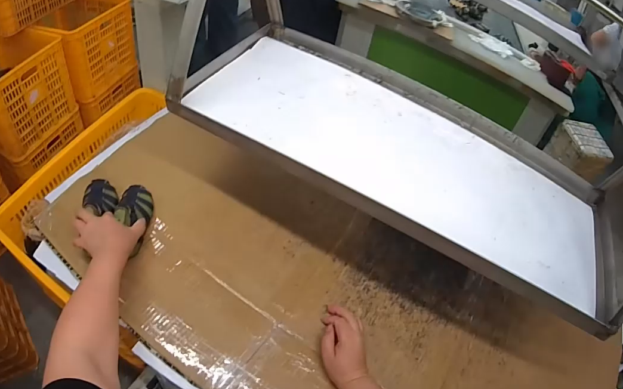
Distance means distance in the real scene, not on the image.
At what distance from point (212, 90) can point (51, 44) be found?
111.5 centimetres

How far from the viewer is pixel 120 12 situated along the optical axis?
1.459m

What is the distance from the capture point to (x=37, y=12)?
1.217m

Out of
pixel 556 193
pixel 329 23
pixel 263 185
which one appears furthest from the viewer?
pixel 329 23

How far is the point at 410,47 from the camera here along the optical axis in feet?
5.778

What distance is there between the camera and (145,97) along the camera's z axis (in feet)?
3.188

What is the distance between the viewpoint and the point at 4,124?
1.065 meters

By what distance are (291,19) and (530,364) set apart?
1885 millimetres

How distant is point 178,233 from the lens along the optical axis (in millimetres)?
643

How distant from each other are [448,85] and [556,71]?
0.753 m

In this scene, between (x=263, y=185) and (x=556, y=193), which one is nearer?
(x=556, y=193)

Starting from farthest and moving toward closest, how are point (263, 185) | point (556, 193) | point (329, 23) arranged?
point (329, 23)
point (263, 185)
point (556, 193)

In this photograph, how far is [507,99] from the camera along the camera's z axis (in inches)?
68.19

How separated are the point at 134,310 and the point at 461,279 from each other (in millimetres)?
610

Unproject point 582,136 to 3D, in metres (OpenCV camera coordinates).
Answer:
(1.510, -0.262, 1.586)

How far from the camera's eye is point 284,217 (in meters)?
0.708

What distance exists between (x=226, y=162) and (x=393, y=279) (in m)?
0.427

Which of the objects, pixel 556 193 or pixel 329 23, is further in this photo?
pixel 329 23

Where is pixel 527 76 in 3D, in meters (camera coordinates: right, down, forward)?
(1.203, -0.589, 1.668)

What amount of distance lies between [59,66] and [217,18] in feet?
3.432

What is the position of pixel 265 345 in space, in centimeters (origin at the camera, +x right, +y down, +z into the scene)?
(-6.4, 24.0, 54.6)

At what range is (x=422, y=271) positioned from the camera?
2.253 feet
